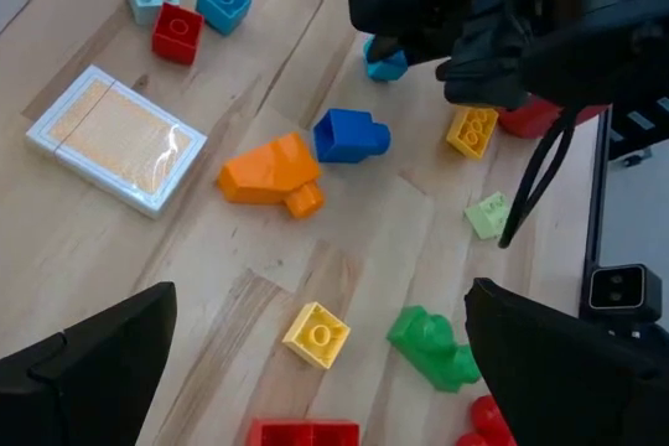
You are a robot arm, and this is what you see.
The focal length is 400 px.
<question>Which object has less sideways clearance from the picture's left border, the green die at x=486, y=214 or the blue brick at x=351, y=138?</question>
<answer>the blue brick</answer>
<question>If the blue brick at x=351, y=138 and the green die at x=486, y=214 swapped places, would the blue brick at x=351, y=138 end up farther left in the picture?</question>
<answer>no</answer>
